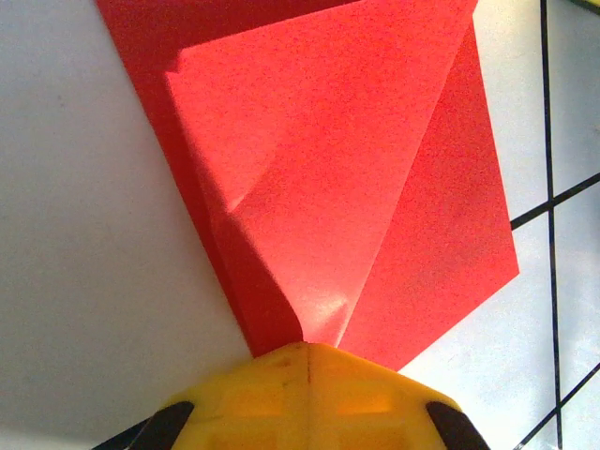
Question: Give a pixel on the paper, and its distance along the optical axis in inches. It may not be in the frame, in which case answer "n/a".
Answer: (x=356, y=169), 3.7 inches

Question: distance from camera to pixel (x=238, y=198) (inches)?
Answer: 3.2 inches

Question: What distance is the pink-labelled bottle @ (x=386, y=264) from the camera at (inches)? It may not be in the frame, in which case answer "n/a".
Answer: n/a

